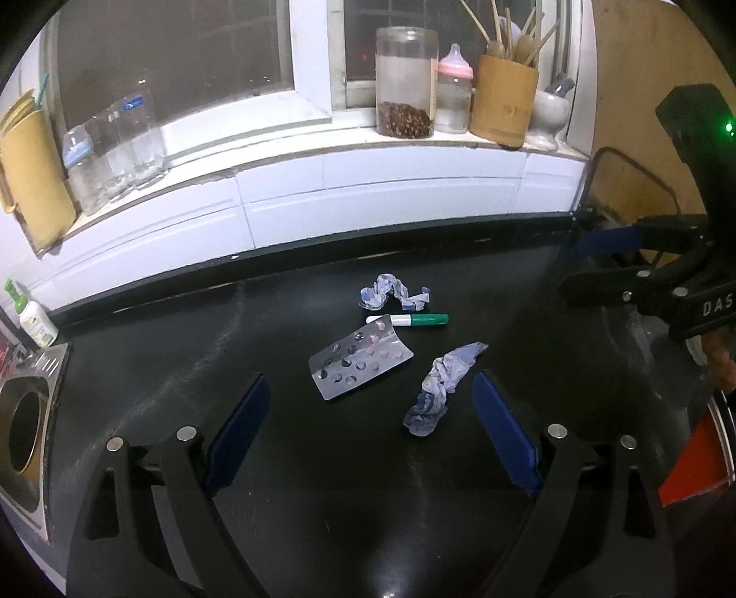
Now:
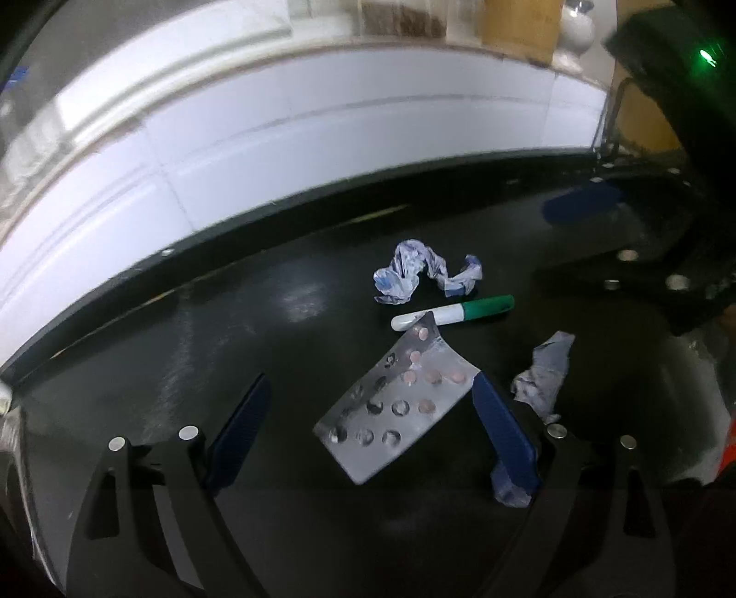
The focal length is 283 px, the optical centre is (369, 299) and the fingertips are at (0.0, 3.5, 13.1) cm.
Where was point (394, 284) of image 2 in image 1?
[371, 297]
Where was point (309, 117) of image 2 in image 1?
[337, 189]
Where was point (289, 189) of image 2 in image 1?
[319, 233]
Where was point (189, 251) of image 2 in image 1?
[249, 260]
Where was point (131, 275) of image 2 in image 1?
[204, 266]
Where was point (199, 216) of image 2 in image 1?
[260, 239]
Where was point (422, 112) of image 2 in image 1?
[412, 189]
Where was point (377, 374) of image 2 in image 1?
[350, 342]
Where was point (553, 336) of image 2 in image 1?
[470, 344]
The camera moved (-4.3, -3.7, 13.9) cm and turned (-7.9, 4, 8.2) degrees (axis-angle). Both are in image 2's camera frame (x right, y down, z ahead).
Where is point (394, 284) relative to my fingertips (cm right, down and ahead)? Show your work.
Match in image 1: (371, 297)
Lens distortion: small
With the camera's turn undone = (371, 297) rotated by (7.9, -4, -8.2) degrees = (348, 259)
Disparity in x = 348 − 394 = -46 px
Pixels from centre = 348 − 369 = -21 px
Depth = (focal length × move right − pixels from centre × move ahead) ÷ disparity = (283 × (-4.3) − (-21) × 13.9) ÷ (-46) = (-1216.9 − (-291.9)) ÷ (-46) = -925 ÷ (-46) = 20.1 cm
Right of the camera = (x − centre x) × depth ÷ focal length = (394 − 369) × 20.1 ÷ 283 = 1.8 cm
Down from the camera = (y − centre y) × depth ÷ focal length = (284 − 299) × 20.1 ÷ 283 = -1.1 cm
From the fingertips = (right, down, depth) − fingertips = (1.8, -1.1, 20.1) − (0.0, 3.5, 13.1) = (1.8, -4.6, 7.0) cm
Would the fingertips close on that exact spot? no
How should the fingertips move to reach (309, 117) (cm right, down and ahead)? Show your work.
Match in image 1: (337, 189)
Lens distortion: too large to triangulate
Estimated depth ≈ 19.6 cm
Right of the camera ≈ -4.9 cm
Down from the camera ≈ -15.1 cm
From the fingertips = (right, down, depth) − fingertips = (-4.9, -15.1, 19.6) − (0.0, 3.5, 13.1) = (-4.9, -18.6, 6.5) cm
Would the fingertips close on that exact spot? no
